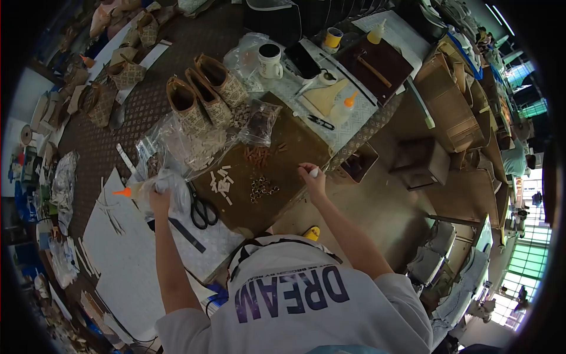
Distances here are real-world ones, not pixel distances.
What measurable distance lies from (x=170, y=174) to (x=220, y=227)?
0.860 ft

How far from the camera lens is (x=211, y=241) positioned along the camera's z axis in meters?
0.60

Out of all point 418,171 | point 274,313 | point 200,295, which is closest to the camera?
point 274,313

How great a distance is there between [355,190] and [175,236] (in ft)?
4.28

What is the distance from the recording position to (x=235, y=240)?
604mm

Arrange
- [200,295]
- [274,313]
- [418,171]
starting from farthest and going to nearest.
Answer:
[418,171] > [200,295] > [274,313]

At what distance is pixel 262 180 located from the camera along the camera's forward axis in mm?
603

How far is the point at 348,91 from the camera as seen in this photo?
2.126ft

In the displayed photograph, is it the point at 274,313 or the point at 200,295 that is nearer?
the point at 274,313

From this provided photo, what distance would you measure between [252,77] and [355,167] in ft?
3.04

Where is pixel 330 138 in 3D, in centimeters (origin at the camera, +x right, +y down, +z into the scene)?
(18.9, -16.2, 63.0)

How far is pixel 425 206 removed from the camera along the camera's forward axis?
4.946 ft

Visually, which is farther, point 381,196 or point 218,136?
point 381,196

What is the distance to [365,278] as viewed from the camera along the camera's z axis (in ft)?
0.78

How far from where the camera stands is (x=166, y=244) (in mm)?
397

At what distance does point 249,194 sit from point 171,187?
0.27 metres

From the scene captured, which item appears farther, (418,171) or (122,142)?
(418,171)

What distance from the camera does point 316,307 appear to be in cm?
21.5

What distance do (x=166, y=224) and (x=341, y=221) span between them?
48.6 centimetres

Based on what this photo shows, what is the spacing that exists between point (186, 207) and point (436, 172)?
64.94 inches

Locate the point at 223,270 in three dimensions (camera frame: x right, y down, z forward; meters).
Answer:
(-0.207, 0.329, 0.607)

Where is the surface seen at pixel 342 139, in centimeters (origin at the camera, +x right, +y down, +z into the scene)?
(23.9, -16.4, 63.7)

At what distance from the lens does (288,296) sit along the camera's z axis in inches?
9.34
